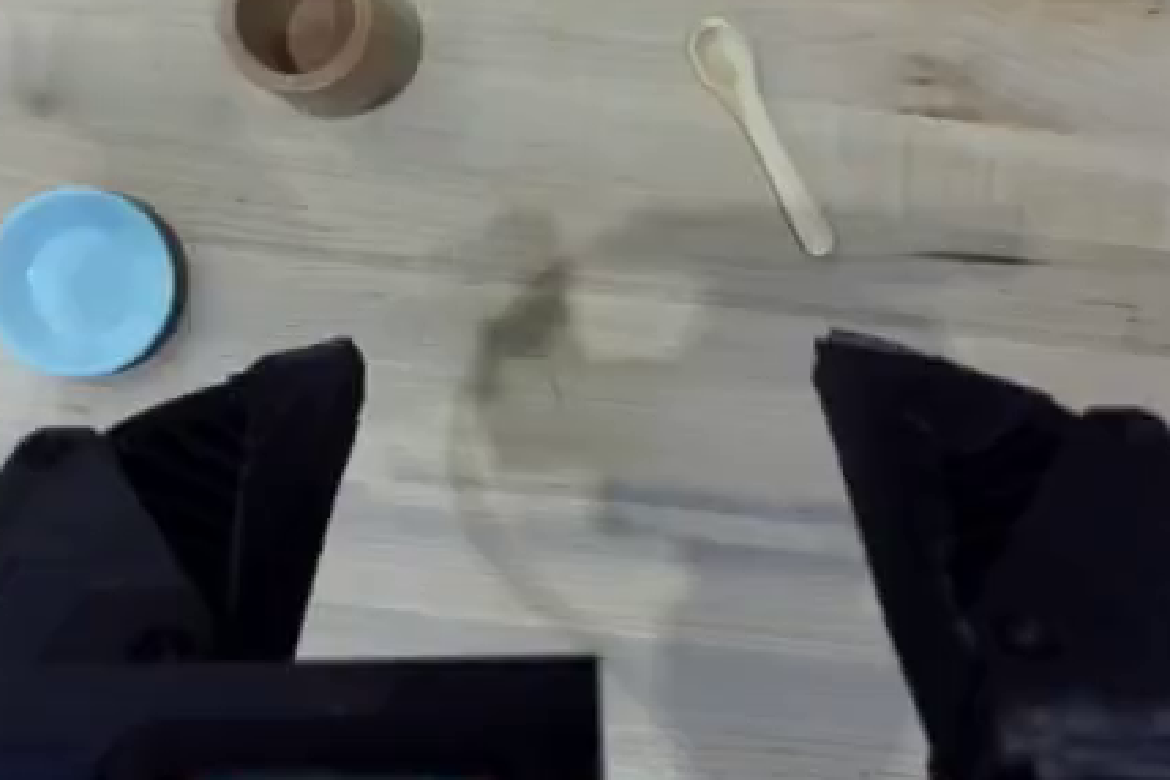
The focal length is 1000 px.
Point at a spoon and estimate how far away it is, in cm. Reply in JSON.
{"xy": [759, 132], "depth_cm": 42.4}
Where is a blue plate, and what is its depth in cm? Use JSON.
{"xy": [80, 279], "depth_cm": 41.8}
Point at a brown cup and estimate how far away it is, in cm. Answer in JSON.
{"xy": [304, 17], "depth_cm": 40.9}
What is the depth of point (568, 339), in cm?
42.8
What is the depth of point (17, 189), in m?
0.422
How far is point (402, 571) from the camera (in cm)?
42.7
